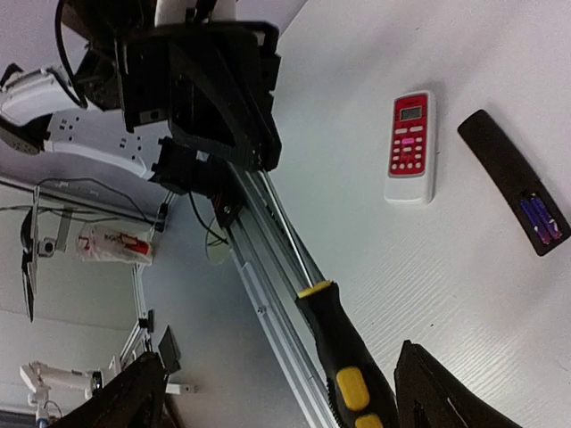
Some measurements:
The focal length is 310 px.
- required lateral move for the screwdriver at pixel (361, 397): right
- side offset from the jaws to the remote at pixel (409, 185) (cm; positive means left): -13.6
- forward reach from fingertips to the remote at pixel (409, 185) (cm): 21.6
